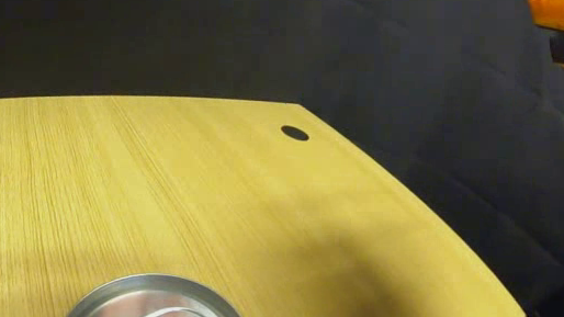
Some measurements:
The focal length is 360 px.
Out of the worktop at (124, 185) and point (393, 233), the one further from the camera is point (393, 233).
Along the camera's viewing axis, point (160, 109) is 22.8 in out.
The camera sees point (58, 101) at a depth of 19.0 in.
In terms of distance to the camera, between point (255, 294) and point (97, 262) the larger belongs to point (255, 294).
